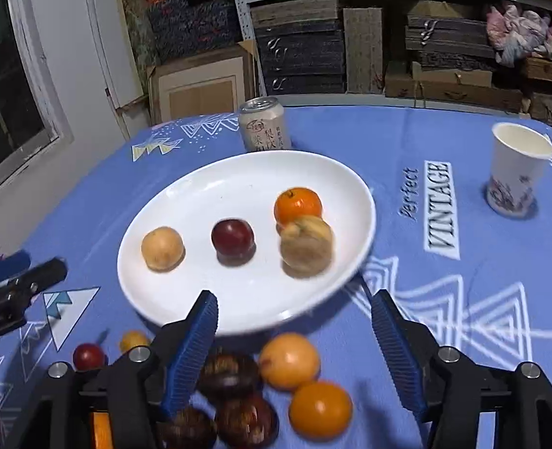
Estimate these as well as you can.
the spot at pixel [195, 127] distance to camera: 59 cm
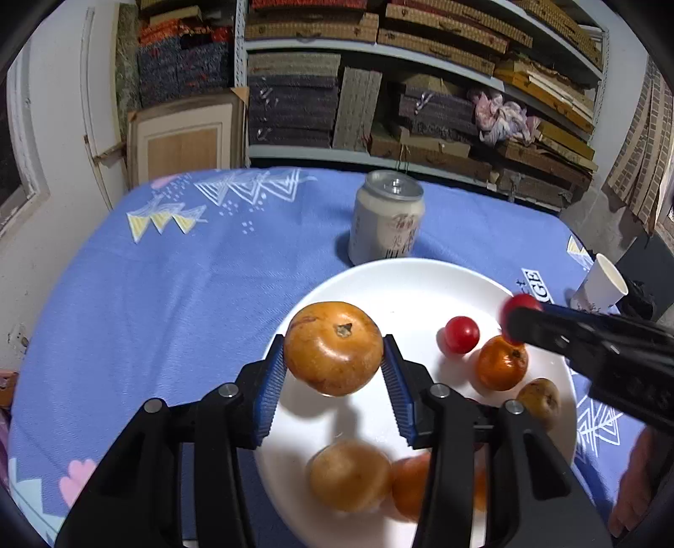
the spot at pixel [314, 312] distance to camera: 11 cm
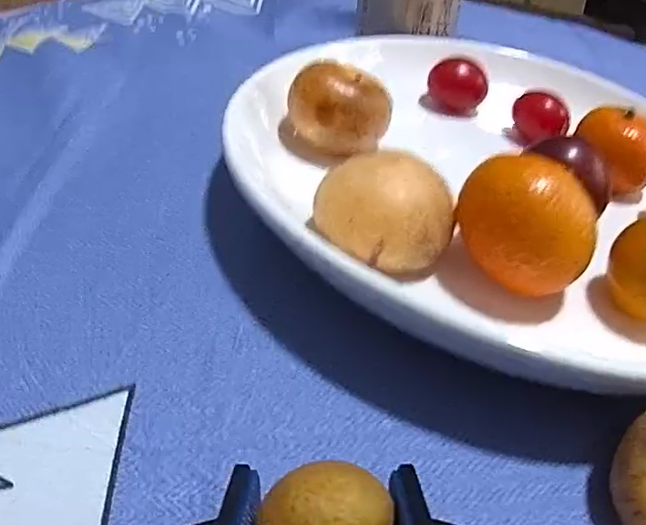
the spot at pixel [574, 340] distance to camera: 17 cm
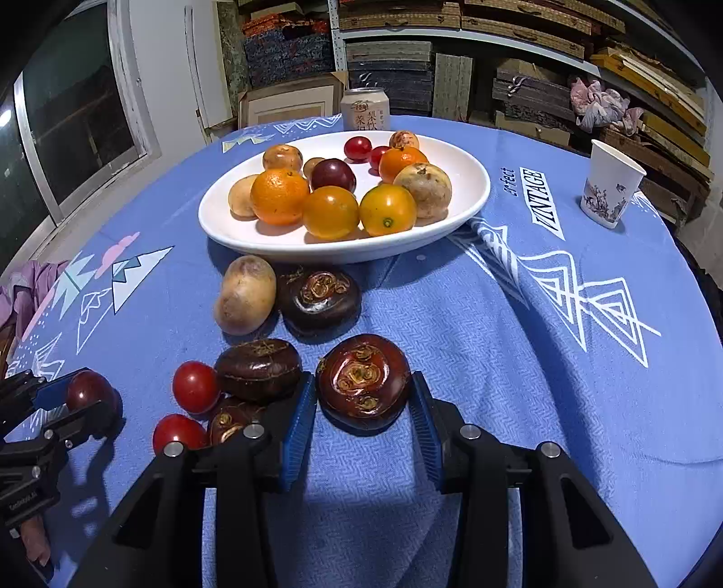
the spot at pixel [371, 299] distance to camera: 16 cm
